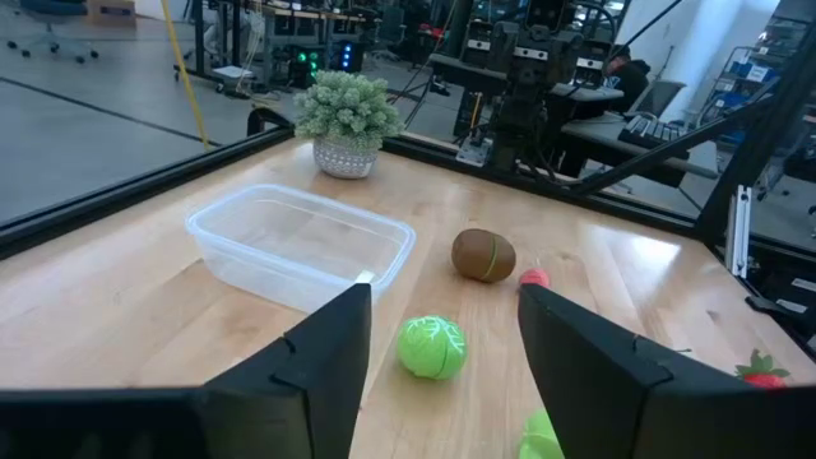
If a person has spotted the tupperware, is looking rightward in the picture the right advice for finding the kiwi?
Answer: yes
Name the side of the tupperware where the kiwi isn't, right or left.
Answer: left
